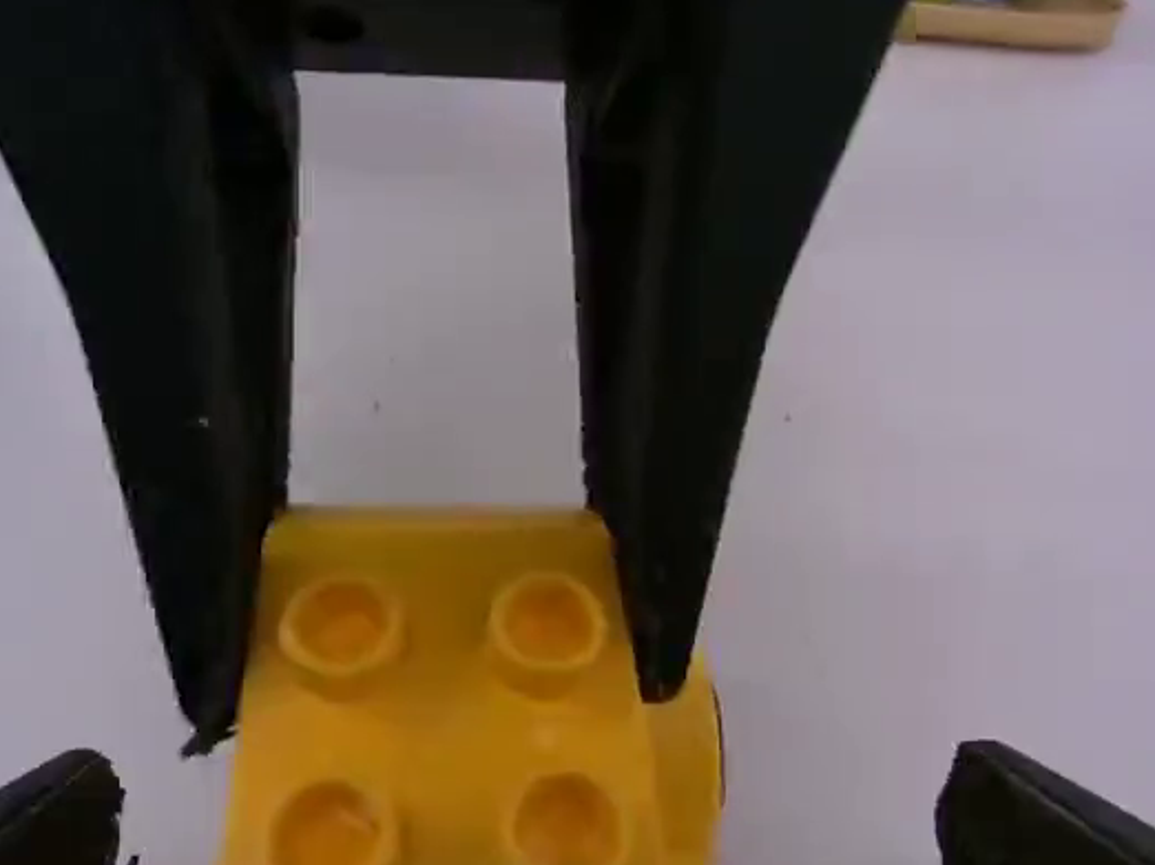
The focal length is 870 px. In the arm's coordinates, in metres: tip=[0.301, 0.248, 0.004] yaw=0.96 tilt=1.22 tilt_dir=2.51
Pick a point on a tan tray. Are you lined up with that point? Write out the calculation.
Tan tray: pixel (1074, 18)
Where the gripper would land, going straight down: (535, 795)
Gap right in the image ≈ 0.225 m
Gap up in the image ≈ 0.344 m
Image right, in the arm's axes = (cos(yaw), sin(yaw)) = (cos(0.96), sin(0.96)) = (0.574, 0.819)
Image up, in the arm's axes = (-sin(yaw), cos(yaw)) = (-0.819, 0.574)
Move = gap right × image right + gap up × image up = 0.225 × (0.574, 0.819) + 0.344 × (-0.819, 0.574) = (-0.153, 0.382) m
Target = tip + move = (0.301, 0.248) + (-0.153, 0.382) = (0.148, 0.630) m
Length of the move = √((-0.153)² + 0.382²) = 0.412 m
Lined up (within 0.02 m)? 0.412 ≥ 0.02, so no
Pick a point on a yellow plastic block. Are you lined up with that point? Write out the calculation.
Yellow plastic block: pixel (465, 815)
Where the gripper would land, going straight down: (535, 795)
Gap right in the image ≈ -0.007 m
Gap up in the image ≈ -0.015 m
Image right, in the arm's axes = (cos(yaw), sin(yaw)) = (cos(0.96), sin(0.96)) = (0.574, 0.819)
Image up, in the arm's axes = (-sin(yaw), cos(yaw)) = (-0.819, 0.574)
Move = gap right × image right + gap up × image up = -0.007 × (0.574, 0.819) + (-0.015) × (-0.819, 0.574) = (0.008, -0.014) m
Target = tip + move = (0.301, 0.248) + (0.008, -0.014) = (0.309, 0.234) m
Length of the move = √(0.008² + (-0.014)²) = 0.016 m
Lined up (within 0.02 m)? 0.016 < 0.02, so yes
